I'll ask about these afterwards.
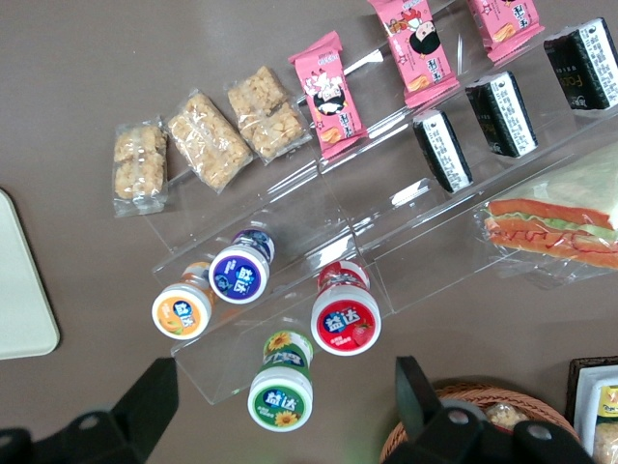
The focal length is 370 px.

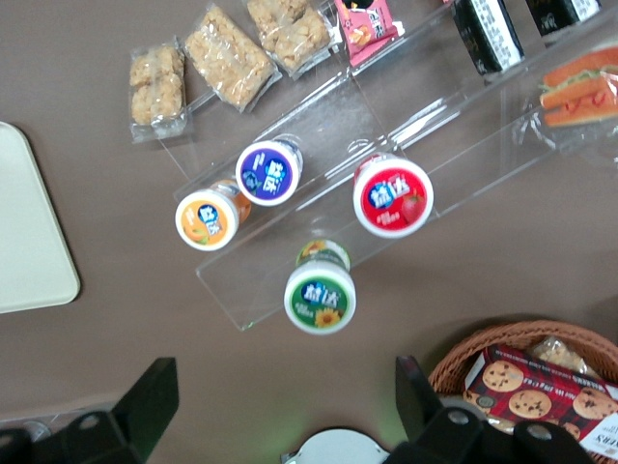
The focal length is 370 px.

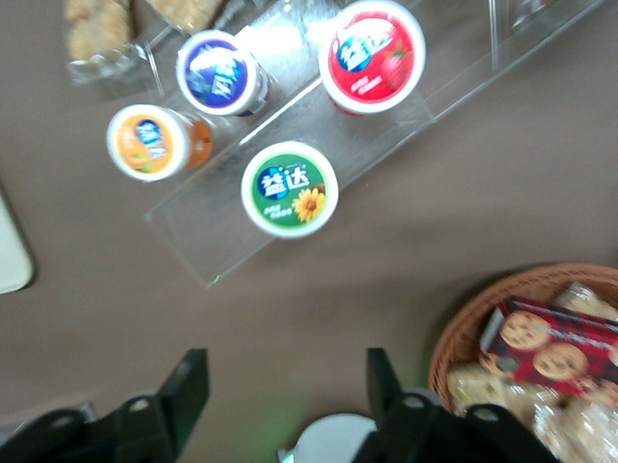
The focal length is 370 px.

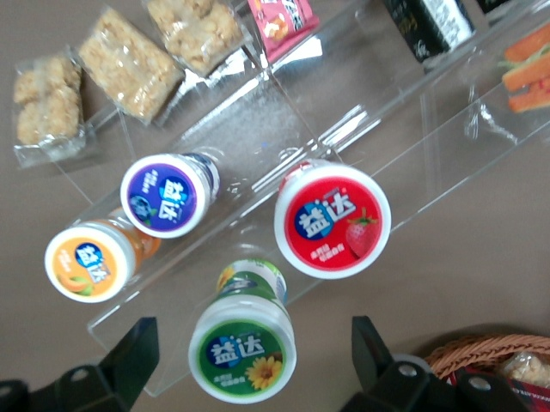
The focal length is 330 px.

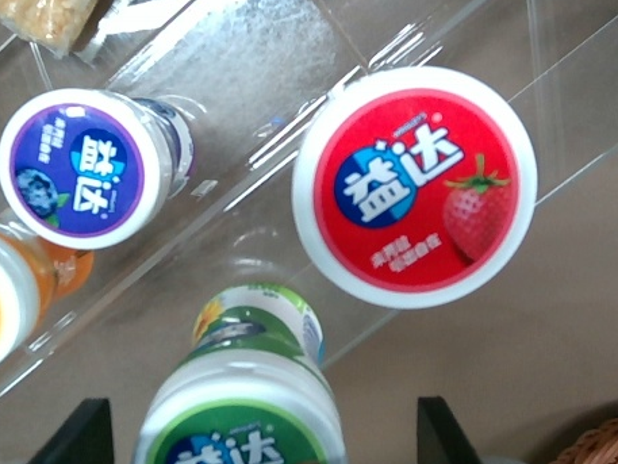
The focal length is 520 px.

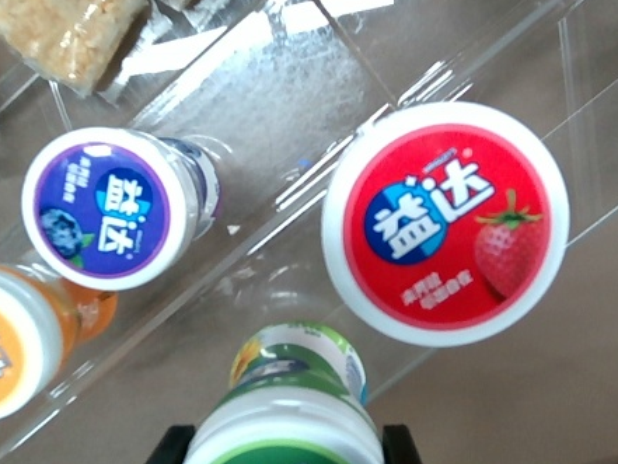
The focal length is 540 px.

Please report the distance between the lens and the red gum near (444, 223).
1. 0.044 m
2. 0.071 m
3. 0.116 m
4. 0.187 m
3
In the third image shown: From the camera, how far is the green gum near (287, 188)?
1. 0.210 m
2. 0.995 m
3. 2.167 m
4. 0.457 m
1
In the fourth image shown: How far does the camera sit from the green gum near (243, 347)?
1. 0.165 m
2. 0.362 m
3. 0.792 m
1
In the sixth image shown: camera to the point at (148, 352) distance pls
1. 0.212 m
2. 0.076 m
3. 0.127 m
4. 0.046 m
1
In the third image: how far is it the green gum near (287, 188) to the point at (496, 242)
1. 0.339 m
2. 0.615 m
1
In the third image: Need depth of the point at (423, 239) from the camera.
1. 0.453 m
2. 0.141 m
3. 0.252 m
1
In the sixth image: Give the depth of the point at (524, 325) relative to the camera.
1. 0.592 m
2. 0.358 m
2
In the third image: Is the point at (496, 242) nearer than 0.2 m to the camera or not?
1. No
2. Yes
1
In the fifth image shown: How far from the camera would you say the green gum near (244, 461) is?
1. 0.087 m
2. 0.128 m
2
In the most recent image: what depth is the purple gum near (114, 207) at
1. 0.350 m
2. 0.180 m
2
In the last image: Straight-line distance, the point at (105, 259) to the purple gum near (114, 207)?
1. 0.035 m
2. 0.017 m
2
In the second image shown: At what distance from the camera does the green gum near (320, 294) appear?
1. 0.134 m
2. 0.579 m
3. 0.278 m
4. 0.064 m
3
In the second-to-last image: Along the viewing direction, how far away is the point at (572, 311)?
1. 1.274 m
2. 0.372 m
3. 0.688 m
2
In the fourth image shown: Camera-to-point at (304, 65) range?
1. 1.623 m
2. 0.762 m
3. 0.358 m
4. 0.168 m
3
